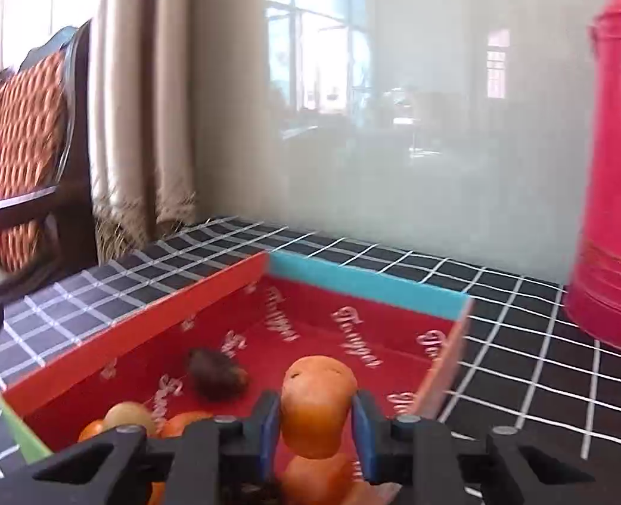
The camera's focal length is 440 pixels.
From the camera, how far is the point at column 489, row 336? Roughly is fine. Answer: 33cm
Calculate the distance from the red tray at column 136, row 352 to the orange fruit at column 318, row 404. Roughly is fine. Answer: 16cm
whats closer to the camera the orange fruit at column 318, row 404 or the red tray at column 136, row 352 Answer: the orange fruit
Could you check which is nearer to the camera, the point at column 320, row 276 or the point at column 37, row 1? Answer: the point at column 320, row 276
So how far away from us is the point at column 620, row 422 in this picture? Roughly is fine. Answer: 22cm
